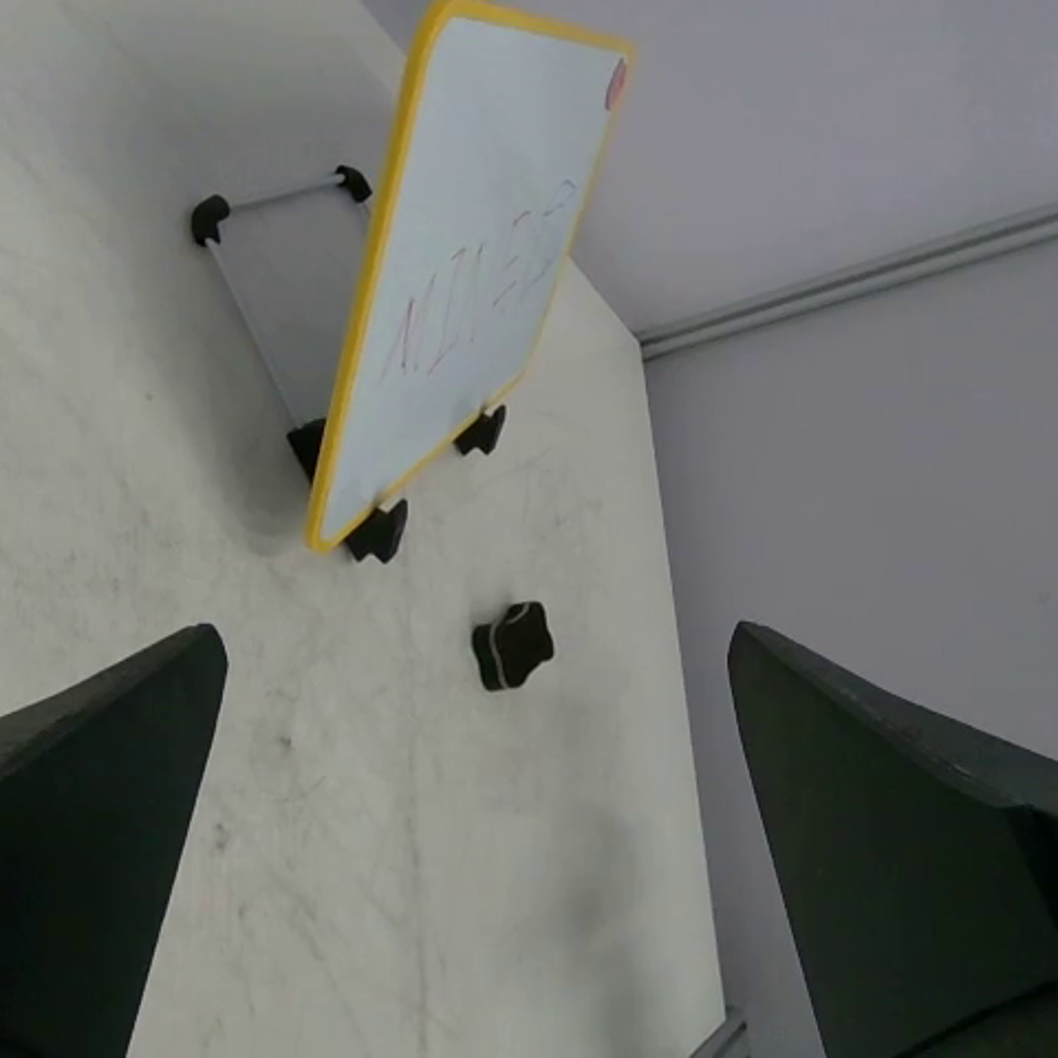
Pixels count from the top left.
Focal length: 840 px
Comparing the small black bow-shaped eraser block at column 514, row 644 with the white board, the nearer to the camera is the white board.
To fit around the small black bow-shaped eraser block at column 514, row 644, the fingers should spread 4 cm.
